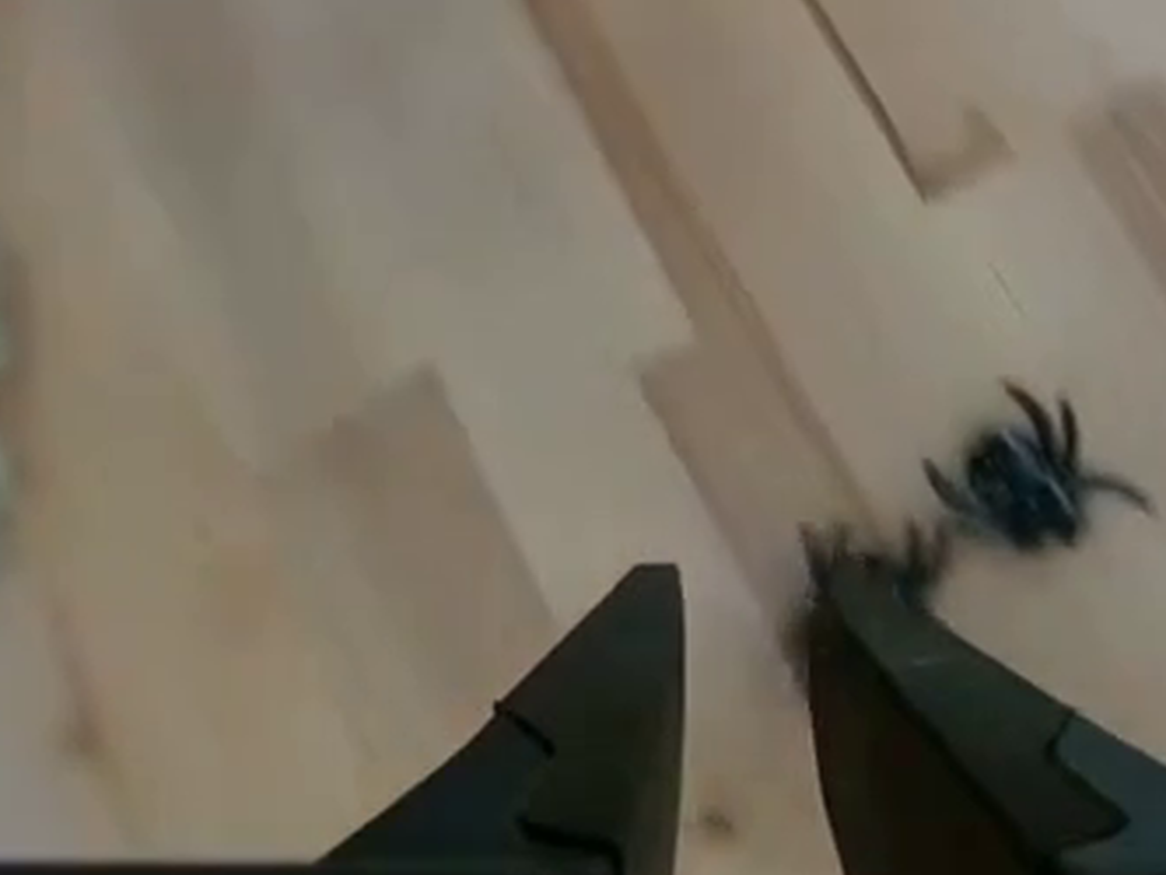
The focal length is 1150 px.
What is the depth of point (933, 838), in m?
0.075
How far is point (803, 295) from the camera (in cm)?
19.1
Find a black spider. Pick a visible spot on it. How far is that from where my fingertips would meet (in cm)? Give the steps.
Where the fingertips would meet: pixel (772, 640), depth ≈ 10.9 cm
Black spider: pixel (1024, 495), depth ≈ 17.8 cm
Forward = object depth - fingertip depth = 17.8 - 10.9 = 6.9 cm
Right of the fingertips ≈ 4.6 cm
Down from the fingertips ≈ -1.1 cm
Total distance = √(forward² + right² + down²) = √(6.9² + 4.6² + (-1.1)²) = 8.4 cm
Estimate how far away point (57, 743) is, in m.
0.210
